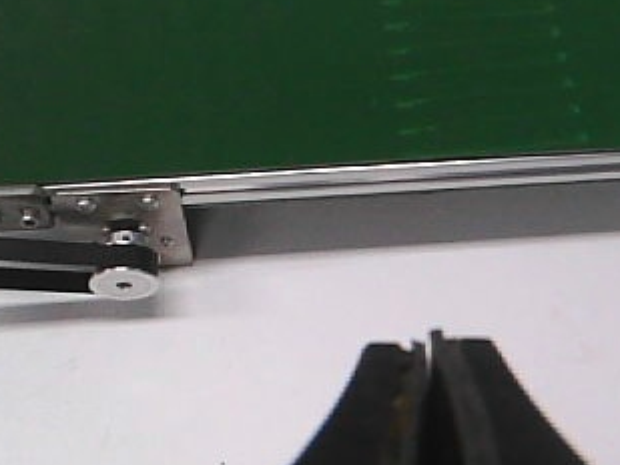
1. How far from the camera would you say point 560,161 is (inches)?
Roughly 15.7 in.
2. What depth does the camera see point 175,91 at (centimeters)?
42.1 cm, roughly.
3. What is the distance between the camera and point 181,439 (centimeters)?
Point 181,439 sits about 42.0 cm away.
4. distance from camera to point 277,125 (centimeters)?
I'd estimate 41.0 cm.
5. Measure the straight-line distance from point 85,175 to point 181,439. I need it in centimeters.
That's roughly 11.5 cm.
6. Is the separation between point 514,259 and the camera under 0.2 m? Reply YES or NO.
NO
